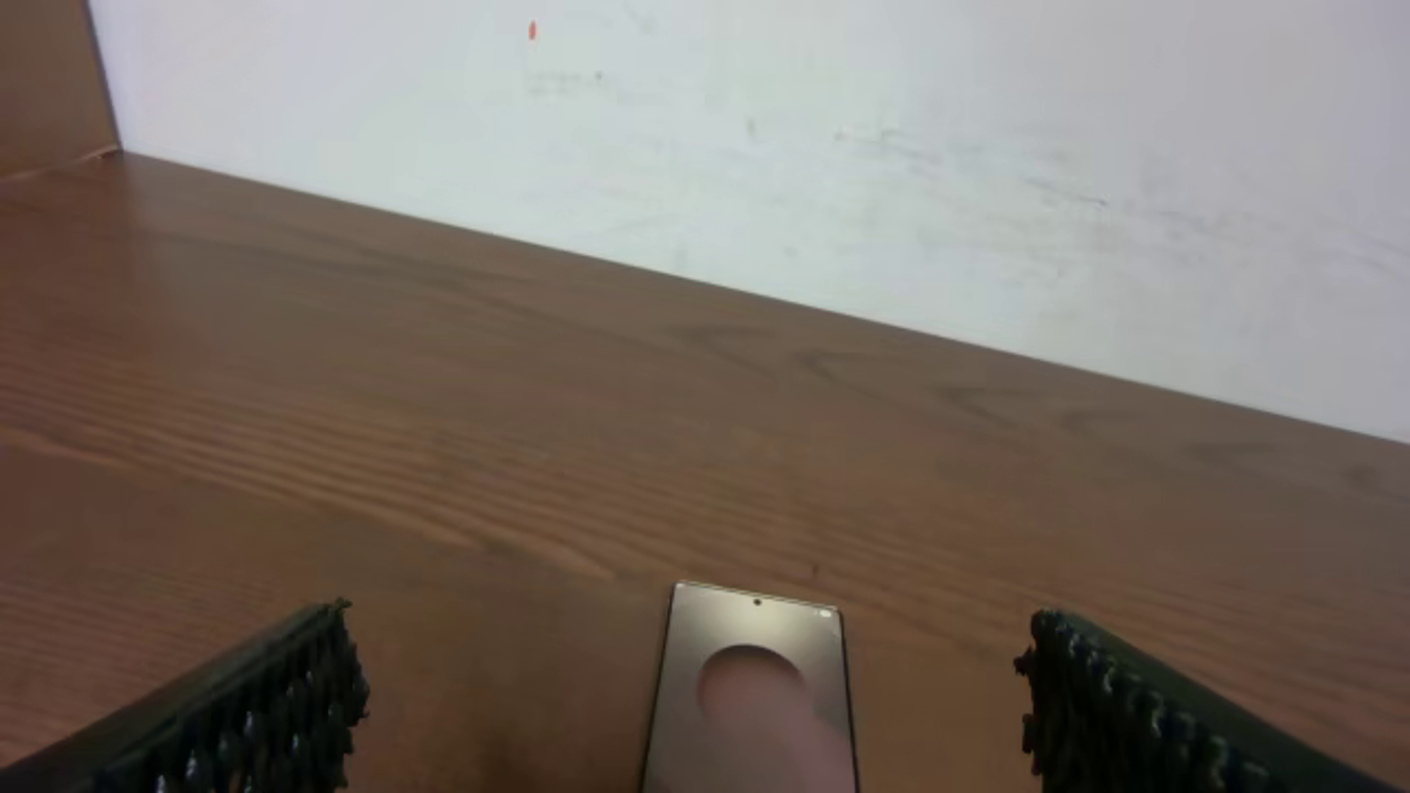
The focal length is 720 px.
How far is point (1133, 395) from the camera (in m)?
0.567
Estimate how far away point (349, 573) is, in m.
0.288
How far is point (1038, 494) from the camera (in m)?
0.425
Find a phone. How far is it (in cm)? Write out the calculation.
Position in the image: (752, 714)
Endpoints: (657, 687), (847, 687)
Size in pixels = 847 - 657 = 190 px
True size ≈ 7.7 cm
Distance from the camera = focal length · true size / size in pixels = 720 · 7.7 / 190 = 29.2 cm
